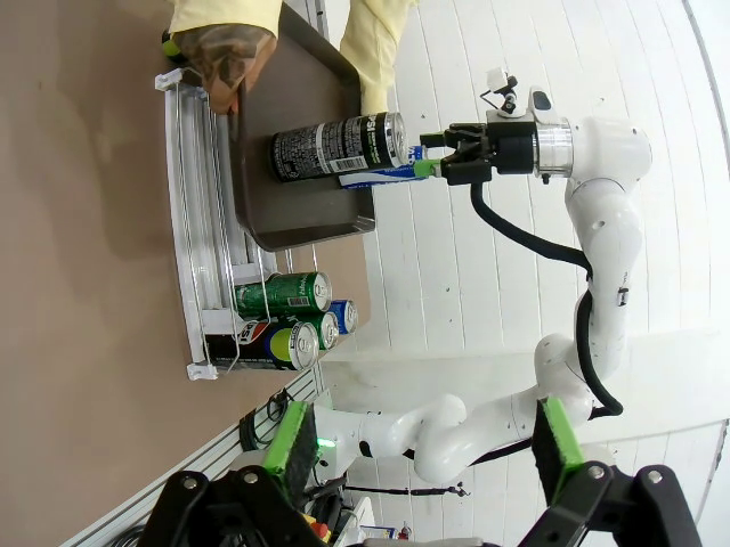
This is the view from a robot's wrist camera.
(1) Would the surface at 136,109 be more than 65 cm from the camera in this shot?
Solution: No
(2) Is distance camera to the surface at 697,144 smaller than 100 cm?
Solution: No
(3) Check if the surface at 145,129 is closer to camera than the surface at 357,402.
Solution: Yes
